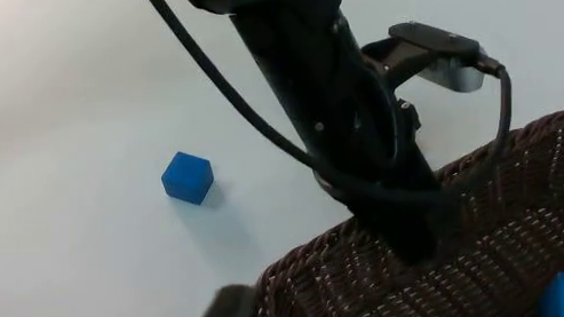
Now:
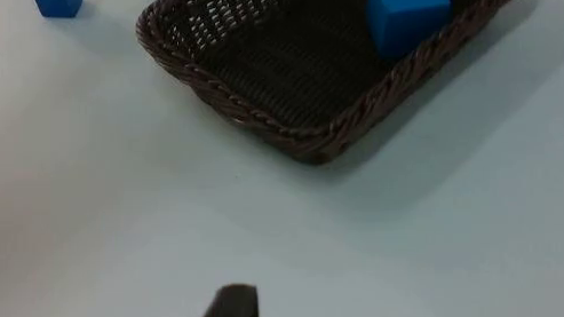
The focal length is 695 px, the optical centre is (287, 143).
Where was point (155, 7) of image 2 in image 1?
[279, 269]
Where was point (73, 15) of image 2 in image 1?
[200, 201]
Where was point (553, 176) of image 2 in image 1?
out of view
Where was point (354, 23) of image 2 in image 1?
[517, 304]
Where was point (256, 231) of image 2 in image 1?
out of view
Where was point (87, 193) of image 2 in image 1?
out of view
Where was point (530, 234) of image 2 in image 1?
out of view
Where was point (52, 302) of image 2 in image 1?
out of view
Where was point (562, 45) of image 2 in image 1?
out of view
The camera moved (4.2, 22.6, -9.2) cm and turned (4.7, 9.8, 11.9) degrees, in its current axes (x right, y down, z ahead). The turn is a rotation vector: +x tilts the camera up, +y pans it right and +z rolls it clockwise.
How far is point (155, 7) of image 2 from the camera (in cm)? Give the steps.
Match in image 1: (279, 269)
Lens distortion: small
With the camera's turn undone = (279, 269) rotated by (-4.7, -9.8, -11.9) degrees = (192, 342)
Parallax in y = 342 − 7 = 335 px
Pixels from centre = 342 − 143 = 199 px
Depth = (focal length × move down − pixels from centre × move ahead) / parallax = (695 × 22.6 − 199 × (-9.2)) / 335 = (15707 − (-1830.8)) / 335 = 17537.8 / 335 = 52.4 cm
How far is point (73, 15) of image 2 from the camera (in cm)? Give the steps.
Match in image 1: (200, 201)
Lens distortion: small
With the camera's turn undone = (200, 201) rotated by (-4.7, -9.8, -11.9) degrees = (95, 292)
Parallax in y = 292 − 15 = 277 px
Pixels from centre = 292 − 143 = 149 px
Depth = (focal length × move down − pixels from centre × move ahead) / parallax = (695 × 22.6 − 149 × (-9.2)) / 277 = (15707 − (-1370.8)) / 277 = 17077.8 / 277 = 61.7 cm
